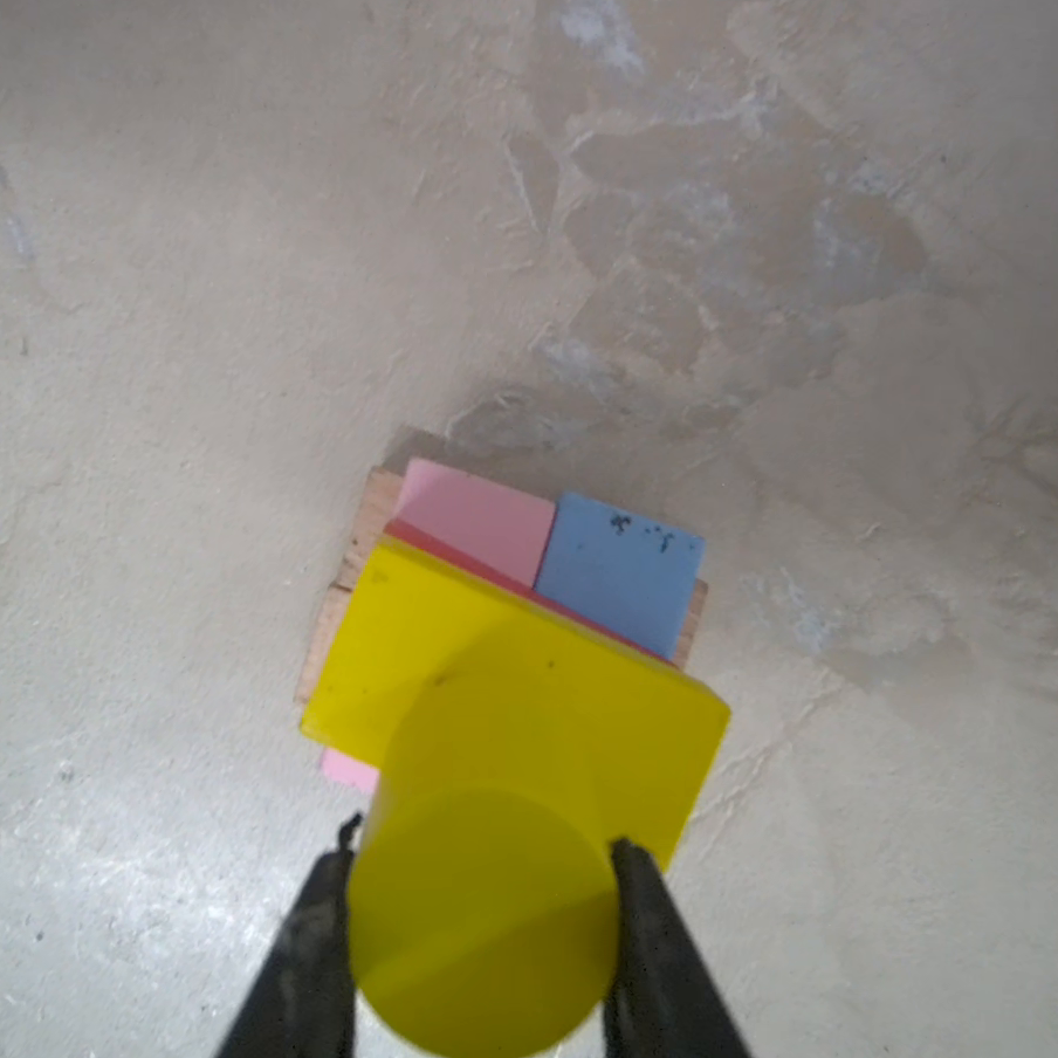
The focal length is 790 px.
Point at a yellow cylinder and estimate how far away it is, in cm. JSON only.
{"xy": [485, 915], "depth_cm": 8.4}
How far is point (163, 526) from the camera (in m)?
0.180
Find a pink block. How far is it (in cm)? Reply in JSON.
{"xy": [478, 515], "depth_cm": 15.1}
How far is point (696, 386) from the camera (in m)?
0.181
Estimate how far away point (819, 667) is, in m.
0.181
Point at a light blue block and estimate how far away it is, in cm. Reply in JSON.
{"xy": [618, 569], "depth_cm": 15.1}
